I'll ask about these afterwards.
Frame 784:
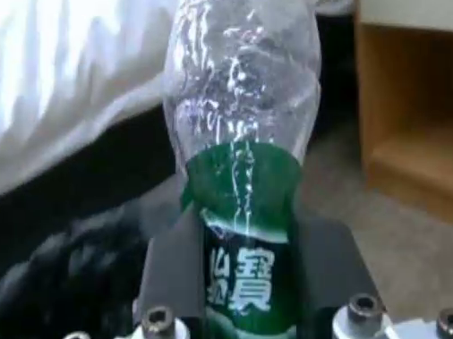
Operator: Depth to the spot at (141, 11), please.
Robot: roughly 57.9 centimeters
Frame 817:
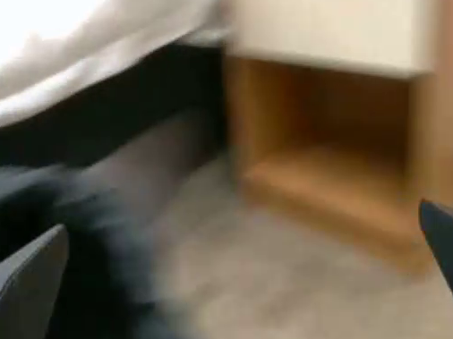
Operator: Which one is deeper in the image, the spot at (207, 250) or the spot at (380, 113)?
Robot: the spot at (380, 113)
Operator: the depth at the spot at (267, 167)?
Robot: roughly 97.7 centimeters
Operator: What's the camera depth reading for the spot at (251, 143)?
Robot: roughly 96.2 centimeters
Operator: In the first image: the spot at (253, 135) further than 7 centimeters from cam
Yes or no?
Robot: yes
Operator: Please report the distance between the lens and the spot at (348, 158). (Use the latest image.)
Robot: roughly 96.4 centimeters
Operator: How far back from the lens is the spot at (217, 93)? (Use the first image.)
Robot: roughly 13.3 centimeters
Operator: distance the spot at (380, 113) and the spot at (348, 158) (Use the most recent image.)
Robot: roughly 13.3 centimeters
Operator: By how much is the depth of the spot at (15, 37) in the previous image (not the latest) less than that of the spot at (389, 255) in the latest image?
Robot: 28.5 centimeters
